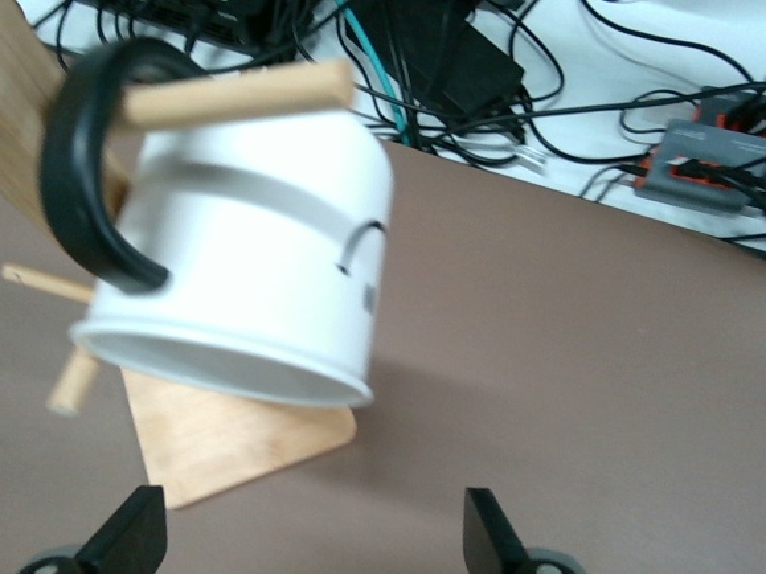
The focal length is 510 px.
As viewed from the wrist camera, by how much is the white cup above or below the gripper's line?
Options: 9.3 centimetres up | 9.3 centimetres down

9.3 centimetres up

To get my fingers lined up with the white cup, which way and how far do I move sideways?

1.2 centimetres to the left

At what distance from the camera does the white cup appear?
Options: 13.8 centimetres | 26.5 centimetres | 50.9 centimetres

13.8 centimetres

